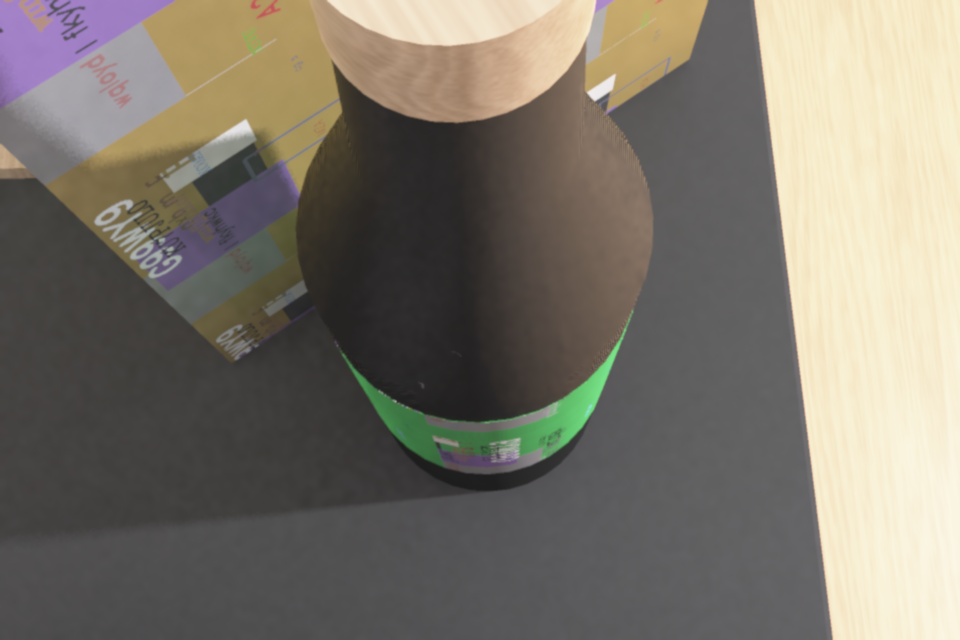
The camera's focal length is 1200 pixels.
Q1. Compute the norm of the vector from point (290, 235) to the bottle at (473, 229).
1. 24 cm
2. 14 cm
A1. 2

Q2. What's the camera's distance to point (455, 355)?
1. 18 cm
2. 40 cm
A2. 1

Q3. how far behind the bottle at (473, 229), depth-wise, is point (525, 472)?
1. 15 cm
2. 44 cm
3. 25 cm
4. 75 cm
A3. 1

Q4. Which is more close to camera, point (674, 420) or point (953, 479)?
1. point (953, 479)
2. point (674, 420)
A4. 2

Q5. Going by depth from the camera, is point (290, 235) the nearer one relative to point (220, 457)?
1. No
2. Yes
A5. 2

